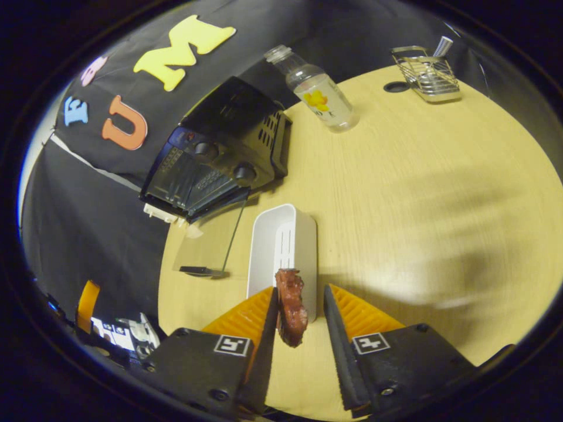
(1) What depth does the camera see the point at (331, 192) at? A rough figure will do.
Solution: 23 centimeters.
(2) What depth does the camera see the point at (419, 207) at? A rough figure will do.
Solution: 14 centimeters.
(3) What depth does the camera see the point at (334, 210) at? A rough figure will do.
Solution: 21 centimeters.
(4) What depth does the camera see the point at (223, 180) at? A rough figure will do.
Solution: 39 centimeters.
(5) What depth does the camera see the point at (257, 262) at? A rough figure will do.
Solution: 21 centimeters.
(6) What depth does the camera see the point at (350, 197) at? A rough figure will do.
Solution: 20 centimeters.
